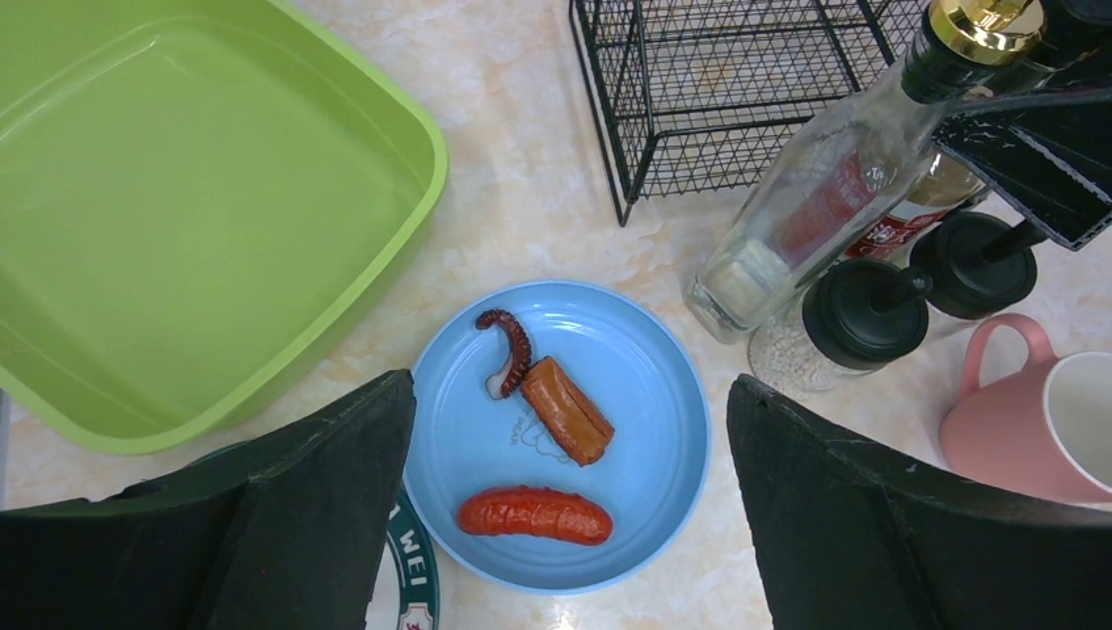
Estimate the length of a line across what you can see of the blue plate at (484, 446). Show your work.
True span ≈ 19.7 cm
Edges: (543, 592), (575, 283)
Apparent span = √((575 − 543)² + (592 − 283)²) = 311 px
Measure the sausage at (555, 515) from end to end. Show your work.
True span ≈ 9.3 cm
Edges: (460, 506), (612, 521)
Apparent span = √((612 − 460)² + (521 − 506)²) = 153 px
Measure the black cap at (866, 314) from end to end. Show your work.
True span ≈ 6.5 cm
Edges: (803, 310), (927, 318)
Apparent span = √((927 − 803)² + (318 − 310)²) = 124 px
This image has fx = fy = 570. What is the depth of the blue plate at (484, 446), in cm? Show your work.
Distance from the camera = focal length × true span ÷ apparent span = 570 × 19.7 ÷ 311 = 36.1 cm
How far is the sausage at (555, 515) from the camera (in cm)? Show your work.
Distance from the camera = focal length × true span ÷ apparent span = 570 × 9.3 ÷ 153 = 34.6 cm
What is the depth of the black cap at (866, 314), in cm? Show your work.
Distance from the camera = focal length × true span ÷ apparent span = 570 × 6.5 ÷ 124 = 29.9 cm
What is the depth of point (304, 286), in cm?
40.8
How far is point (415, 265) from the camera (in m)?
0.422
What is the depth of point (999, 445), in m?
0.339
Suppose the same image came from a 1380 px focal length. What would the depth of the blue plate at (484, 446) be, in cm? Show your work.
Distance from the camera = focal length × true span ÷ apparent span = 1380 × 19.7 ÷ 311 = 87.4 cm
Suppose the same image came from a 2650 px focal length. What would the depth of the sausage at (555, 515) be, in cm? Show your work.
Distance from the camera = focal length × true span ÷ apparent span = 2650 × 9.3 ÷ 153 = 161.1 cm
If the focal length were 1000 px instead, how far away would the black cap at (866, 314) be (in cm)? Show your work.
Distance from the camera = focal length × true span ÷ apparent span = 1000 × 6.5 ÷ 124 = 52.4 cm
